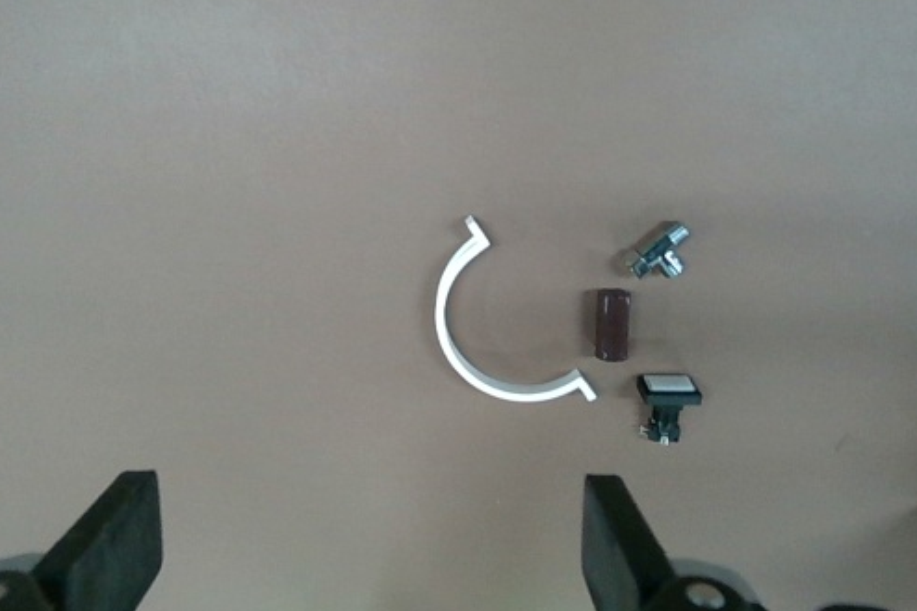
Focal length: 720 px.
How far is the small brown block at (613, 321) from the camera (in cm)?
64.1
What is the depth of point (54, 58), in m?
0.638
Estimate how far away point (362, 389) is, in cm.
68.3
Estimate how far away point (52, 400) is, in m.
0.699
